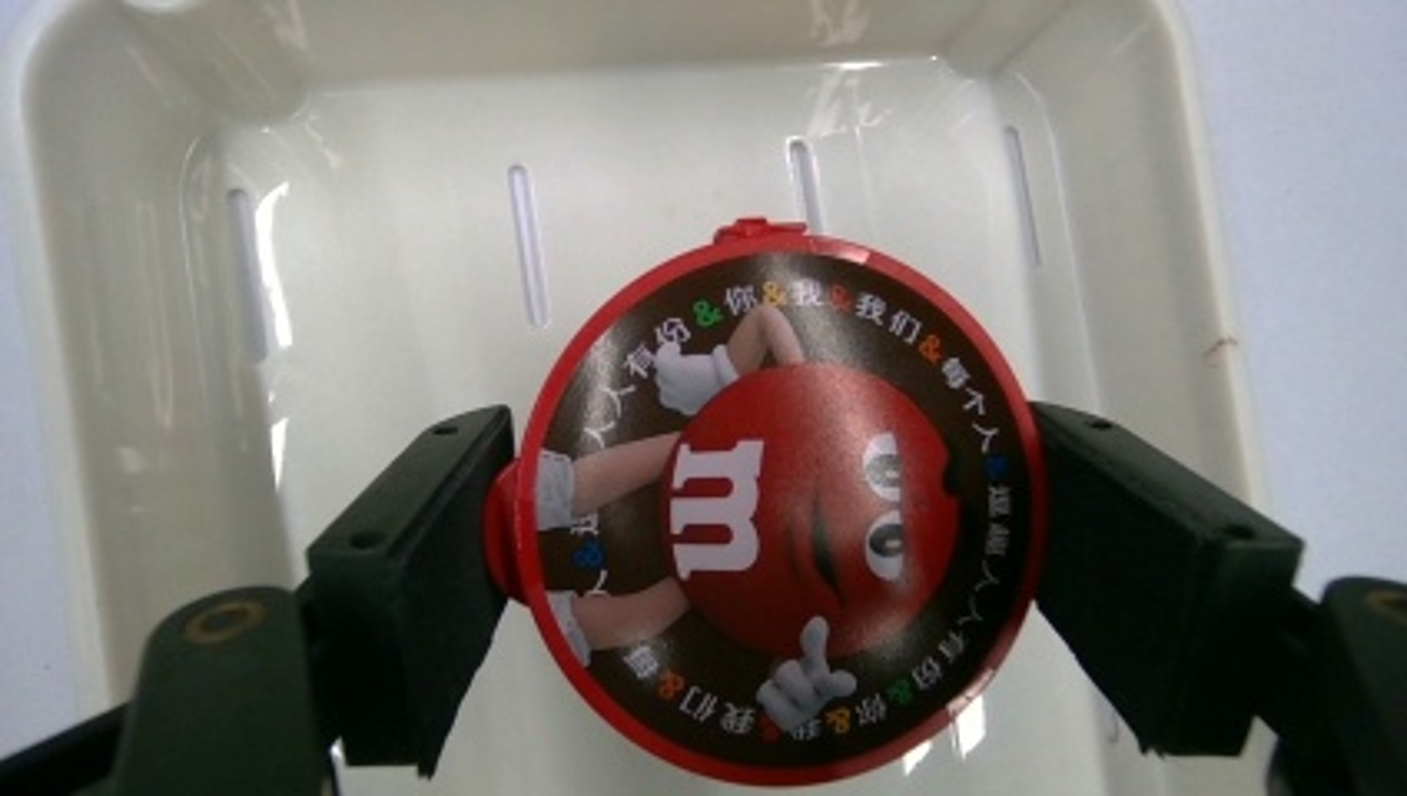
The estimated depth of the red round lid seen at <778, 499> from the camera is 7.0 cm.
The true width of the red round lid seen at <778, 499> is 5.4 cm.
